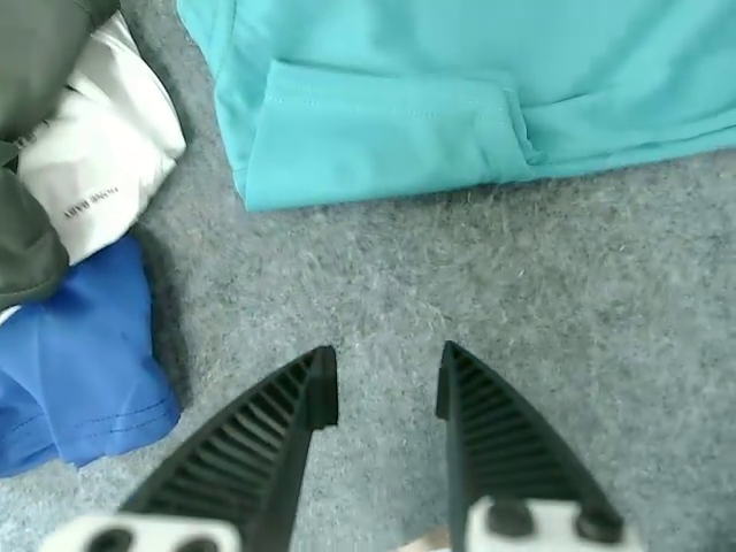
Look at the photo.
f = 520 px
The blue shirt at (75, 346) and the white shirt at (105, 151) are 89 mm apart.
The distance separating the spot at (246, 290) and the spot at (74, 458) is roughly 107 mm.
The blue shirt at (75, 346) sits 228 mm from the camera.
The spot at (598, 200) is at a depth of 249 mm.
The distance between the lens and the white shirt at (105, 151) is 238 mm.
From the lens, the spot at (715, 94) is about 238 mm away.
